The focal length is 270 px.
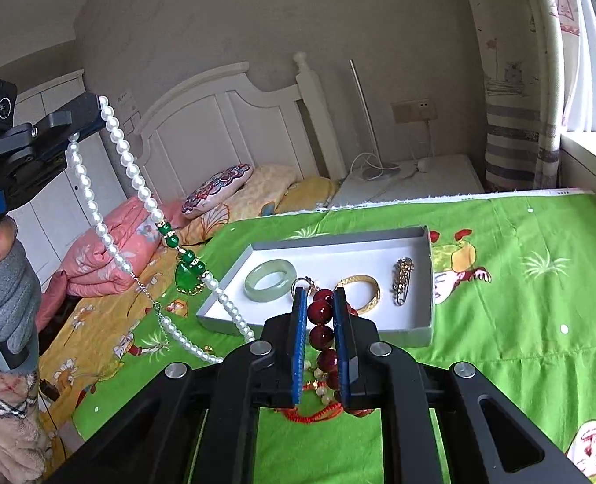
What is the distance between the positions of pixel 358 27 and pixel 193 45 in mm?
868

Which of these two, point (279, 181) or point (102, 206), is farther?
point (102, 206)

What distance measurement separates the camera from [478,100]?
762 mm

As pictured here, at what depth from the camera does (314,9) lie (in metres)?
0.793

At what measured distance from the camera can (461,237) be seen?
33.0 cm

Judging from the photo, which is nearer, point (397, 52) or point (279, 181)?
point (397, 52)

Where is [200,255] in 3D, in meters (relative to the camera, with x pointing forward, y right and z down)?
(0.575, -0.217, 0.032)

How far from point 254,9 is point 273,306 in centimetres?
124.1

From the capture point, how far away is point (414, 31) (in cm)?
70.9

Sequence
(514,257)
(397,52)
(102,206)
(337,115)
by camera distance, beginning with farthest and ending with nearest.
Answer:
(102,206) → (337,115) → (397,52) → (514,257)

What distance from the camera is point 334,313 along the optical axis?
105 millimetres

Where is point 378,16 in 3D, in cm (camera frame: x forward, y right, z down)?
(72.6, 28.6, -85.3)

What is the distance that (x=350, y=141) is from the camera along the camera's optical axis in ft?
3.583

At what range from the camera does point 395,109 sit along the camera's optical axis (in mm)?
939

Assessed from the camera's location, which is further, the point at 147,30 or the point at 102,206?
the point at 102,206

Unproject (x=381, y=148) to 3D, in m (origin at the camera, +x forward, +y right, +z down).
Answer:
(1.053, 0.348, -0.395)

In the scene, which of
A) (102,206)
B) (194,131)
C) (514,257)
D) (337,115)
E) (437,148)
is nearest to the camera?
(514,257)

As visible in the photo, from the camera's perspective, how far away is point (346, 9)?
2.462ft

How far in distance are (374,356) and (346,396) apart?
1.5 cm

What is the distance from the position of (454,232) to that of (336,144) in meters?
0.851

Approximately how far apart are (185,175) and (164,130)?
324 millimetres

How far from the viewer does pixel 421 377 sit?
2.45 inches

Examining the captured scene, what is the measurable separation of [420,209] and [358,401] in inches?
16.51
